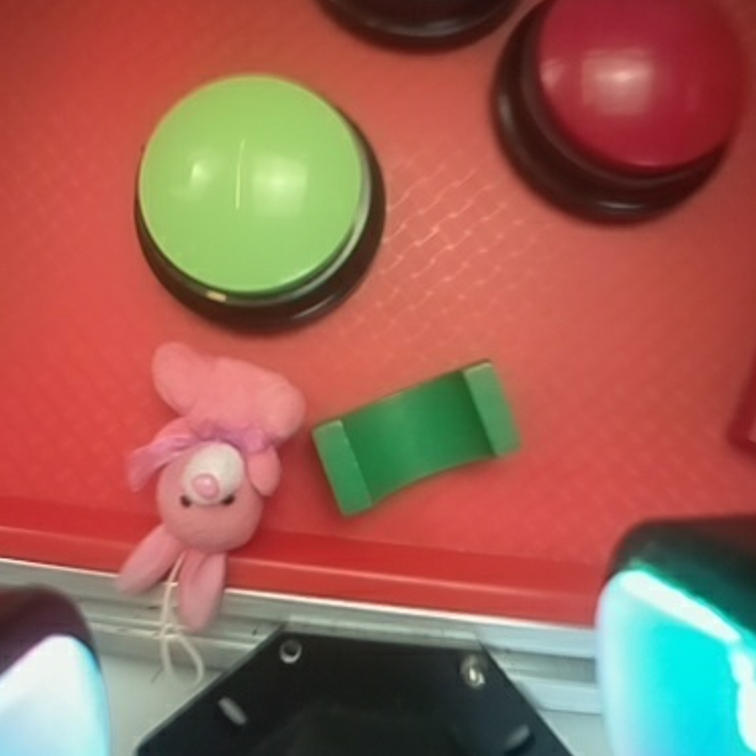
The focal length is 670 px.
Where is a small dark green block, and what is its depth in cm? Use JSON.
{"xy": [416, 434], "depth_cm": 21.7}
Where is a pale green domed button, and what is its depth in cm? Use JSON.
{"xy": [255, 198], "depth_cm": 20.3}
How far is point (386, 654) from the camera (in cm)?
21.6
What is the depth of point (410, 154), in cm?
23.6
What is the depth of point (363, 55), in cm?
23.9
